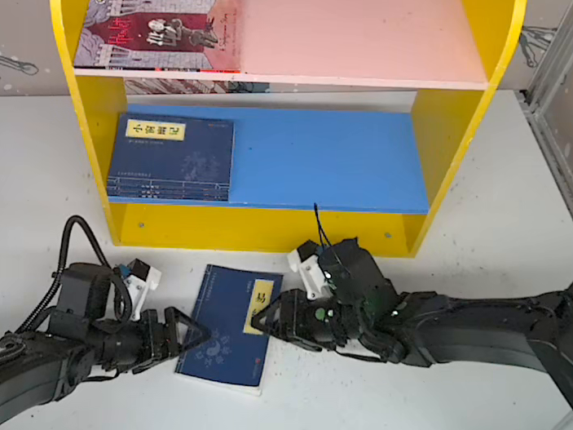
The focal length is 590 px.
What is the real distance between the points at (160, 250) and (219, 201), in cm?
17.1
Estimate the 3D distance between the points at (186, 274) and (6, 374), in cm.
44.9
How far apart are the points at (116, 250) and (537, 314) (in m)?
0.66
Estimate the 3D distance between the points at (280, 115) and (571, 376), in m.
0.61
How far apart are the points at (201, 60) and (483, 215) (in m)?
0.65
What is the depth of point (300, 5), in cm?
77.6
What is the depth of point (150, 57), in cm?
70.5
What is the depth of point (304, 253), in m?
0.87
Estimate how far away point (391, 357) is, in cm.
68.0
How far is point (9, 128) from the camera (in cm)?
122.0
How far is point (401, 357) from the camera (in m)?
0.68
